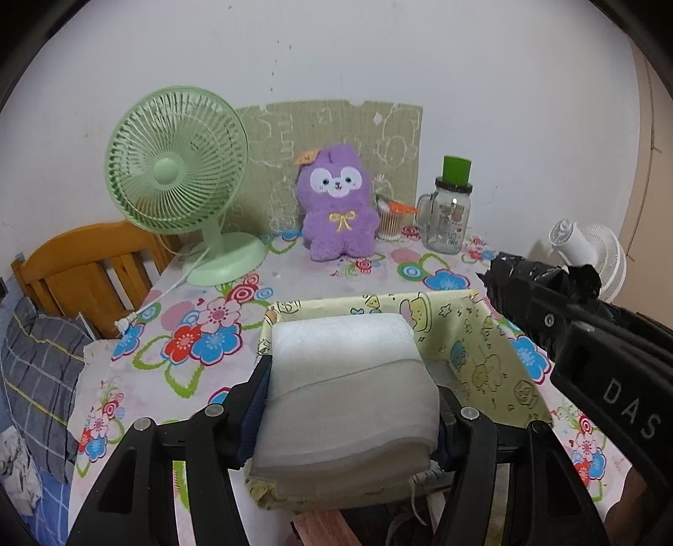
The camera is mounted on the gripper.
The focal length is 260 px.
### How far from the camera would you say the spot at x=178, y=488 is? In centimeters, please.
15.5 centimeters.

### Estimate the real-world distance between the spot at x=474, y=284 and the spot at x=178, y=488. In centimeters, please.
49.5 centimeters.

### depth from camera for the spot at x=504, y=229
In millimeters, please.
609 millimeters.

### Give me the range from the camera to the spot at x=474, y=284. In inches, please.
15.7 inches.

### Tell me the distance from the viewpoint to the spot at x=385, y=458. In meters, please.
0.071 meters.

